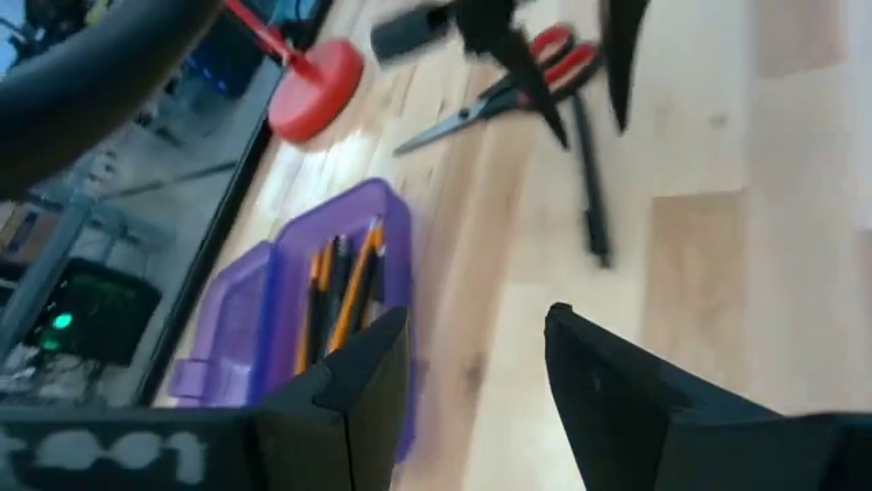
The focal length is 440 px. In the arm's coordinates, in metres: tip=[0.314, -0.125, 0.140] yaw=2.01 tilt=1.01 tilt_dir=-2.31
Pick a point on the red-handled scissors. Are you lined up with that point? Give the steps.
Red-handled scissors: pixel (499, 101)
Where the gripper would land if lowered straight down: (621, 423)
Offset right in the image ≈ -0.040 m
Offset up in the image ≈ 0.252 m
Image right, in the arm's axes = (cos(yaw), sin(yaw)) = (cos(2.01), sin(2.01)) = (-0.425, 0.905)
Image up, in the arm's axes = (-sin(yaw), cos(yaw)) = (-0.905, -0.425)
Move = offset right × image right + offset up × image up = -0.040 × (-0.425, 0.905) + 0.252 × (-0.905, -0.425) = (-0.211, -0.143) m
New position = tip + move = (0.314, -0.125) + (-0.211, -0.143) = (0.103, -0.268) m
Length of the move = √((-0.211)² + (-0.143)²) = 0.255 m
Lined up (within 0.02 m)? 0.255 ≥ 0.02, so no
